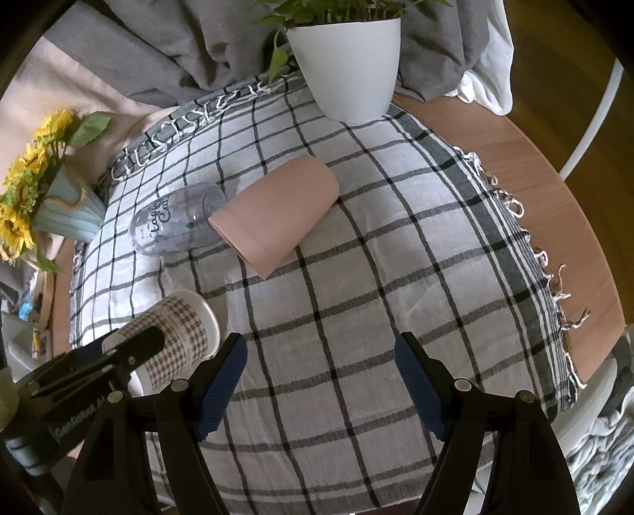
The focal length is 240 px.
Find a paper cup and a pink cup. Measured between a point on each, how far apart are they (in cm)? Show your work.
Paper cup: at (186, 319), depth ≈ 17.6 cm
Pink cup: at (272, 215), depth ≈ 18.3 cm
Gap across the image ≈ 11.0 cm
Depth gap = 18.3 - 17.6 = 0.7 cm
Distance = √(gap across the image² + depth gap²) = √(11.0² + 0.7²) = 11.0 cm
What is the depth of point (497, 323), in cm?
17.5
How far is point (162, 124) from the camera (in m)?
0.330
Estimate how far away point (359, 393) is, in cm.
18.0
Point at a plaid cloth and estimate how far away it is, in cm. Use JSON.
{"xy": [419, 249], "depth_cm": 21.3}
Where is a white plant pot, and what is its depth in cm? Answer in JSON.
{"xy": [348, 63], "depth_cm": 19.5}
